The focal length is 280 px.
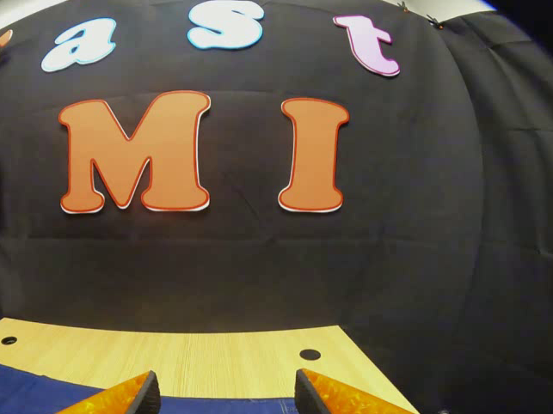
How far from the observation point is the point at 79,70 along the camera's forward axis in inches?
20.40

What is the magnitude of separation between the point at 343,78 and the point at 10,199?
0.95 metres

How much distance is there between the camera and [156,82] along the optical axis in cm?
56.5

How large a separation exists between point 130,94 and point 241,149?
32.0 cm

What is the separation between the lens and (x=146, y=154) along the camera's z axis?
1.793 ft

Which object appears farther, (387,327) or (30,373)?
(387,327)

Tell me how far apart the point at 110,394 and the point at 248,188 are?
0.54 meters

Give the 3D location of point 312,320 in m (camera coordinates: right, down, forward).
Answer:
(0.104, 0.325, 0.653)

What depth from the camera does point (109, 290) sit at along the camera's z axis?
53.9 centimetres

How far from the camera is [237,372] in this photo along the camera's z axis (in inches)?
17.84

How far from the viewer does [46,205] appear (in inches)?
19.89

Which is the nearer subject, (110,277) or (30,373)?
(30,373)

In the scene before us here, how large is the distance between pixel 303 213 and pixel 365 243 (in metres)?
0.19

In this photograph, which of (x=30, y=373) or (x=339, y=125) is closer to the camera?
(x=30, y=373)

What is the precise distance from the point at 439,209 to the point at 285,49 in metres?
0.61

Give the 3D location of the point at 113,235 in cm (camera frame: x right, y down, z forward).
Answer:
(-36.2, 6.3, 53.9)

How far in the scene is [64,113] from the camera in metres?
0.50

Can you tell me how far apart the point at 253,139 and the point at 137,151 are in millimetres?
256

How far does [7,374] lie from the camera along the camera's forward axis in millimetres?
245

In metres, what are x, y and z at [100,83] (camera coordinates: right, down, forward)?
(-0.410, -0.386, 0.532)

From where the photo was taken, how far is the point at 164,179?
1.828ft
